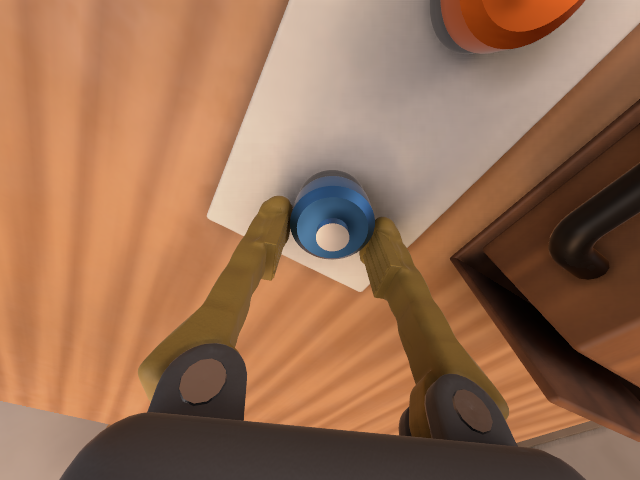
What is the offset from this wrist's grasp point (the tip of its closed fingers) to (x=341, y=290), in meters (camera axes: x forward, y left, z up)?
(0.069, -0.014, -0.050)

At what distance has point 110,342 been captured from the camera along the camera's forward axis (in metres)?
0.260

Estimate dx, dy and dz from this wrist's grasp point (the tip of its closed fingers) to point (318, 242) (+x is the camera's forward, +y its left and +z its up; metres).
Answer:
(-0.021, 0.005, -0.007)

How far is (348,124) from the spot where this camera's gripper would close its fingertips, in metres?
0.057

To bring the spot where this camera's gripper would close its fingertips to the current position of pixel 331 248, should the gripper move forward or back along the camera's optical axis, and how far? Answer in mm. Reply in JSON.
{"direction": "back", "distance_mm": 20}

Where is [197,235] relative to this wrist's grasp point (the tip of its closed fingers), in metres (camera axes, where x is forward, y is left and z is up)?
(0.041, 0.097, -0.002)

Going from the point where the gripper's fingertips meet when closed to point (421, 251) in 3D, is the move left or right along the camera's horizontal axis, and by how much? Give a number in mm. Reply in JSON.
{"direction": "right", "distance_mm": 73}

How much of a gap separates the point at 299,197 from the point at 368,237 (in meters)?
0.041

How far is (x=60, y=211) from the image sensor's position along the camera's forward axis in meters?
0.168

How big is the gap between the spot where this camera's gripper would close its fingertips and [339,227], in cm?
2.7

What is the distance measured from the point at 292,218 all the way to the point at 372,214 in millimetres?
40

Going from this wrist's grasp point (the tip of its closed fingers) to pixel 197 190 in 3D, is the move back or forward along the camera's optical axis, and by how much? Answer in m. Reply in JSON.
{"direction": "forward", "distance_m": 0.021}

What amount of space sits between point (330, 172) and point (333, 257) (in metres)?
0.047

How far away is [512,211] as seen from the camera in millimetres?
154

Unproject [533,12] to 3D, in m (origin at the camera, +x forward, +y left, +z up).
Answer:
(0.072, -0.066, 0.070)

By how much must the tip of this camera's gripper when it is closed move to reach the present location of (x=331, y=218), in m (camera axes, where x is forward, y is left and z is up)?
(-0.024, -0.001, 0.005)

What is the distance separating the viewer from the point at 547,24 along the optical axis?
74 mm

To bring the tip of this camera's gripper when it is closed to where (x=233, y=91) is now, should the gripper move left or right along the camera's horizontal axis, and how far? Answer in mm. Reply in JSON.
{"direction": "left", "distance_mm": 51}

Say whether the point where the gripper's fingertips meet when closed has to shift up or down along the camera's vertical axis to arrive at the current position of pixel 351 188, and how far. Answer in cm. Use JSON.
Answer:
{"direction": "up", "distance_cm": 1.9}

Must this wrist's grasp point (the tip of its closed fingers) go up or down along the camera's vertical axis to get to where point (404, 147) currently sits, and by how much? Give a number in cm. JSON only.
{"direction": "up", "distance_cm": 4.4}
